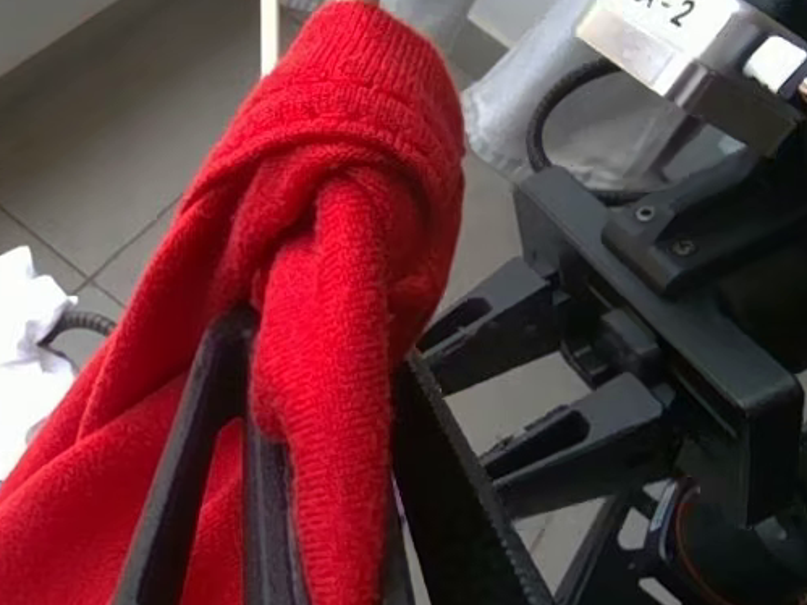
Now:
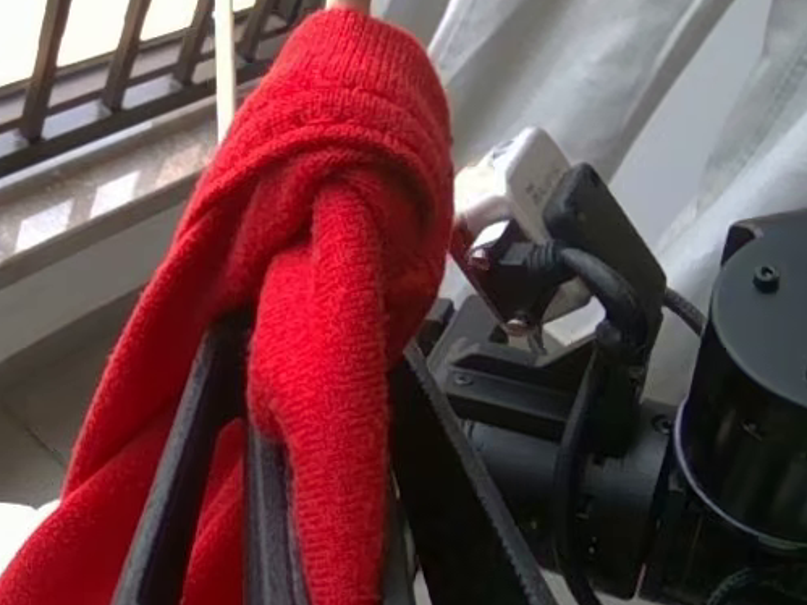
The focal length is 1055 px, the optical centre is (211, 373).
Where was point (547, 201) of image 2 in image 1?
moved
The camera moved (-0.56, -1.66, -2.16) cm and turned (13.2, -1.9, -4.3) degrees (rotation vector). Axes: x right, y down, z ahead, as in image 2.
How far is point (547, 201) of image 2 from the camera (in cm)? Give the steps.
Same point in image 1: it moved, so can't triangulate
Estimated depth ~ 26.6 cm
